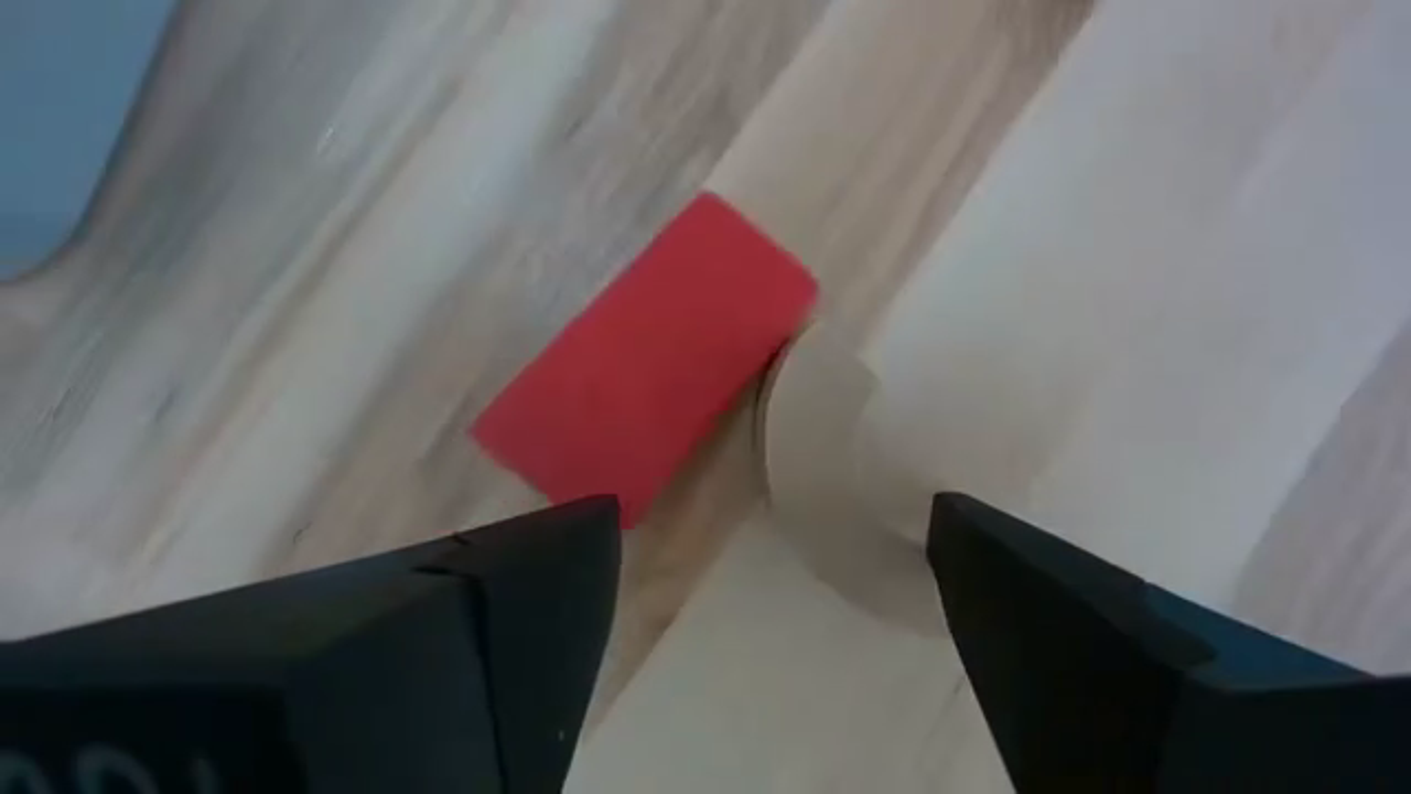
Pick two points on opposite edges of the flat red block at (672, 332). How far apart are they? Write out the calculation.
True size ≈ 6.0 cm
Endpoints: (540, 490), (759, 230)
Size in pixels = √((759 - 540)² + (490 - 230)²) = 340 px
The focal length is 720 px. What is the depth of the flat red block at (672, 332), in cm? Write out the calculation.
Distance = focal length · true size / size in pixels = 720 · 6.0 / 340 = 12.7 cm
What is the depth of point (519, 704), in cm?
6.6
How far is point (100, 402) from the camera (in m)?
0.133
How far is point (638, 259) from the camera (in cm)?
12.3
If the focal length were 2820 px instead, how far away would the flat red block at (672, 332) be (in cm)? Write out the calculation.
Distance = focal length · true size / size in pixels = 2820 · 6.0 / 340 = 49.8 cm
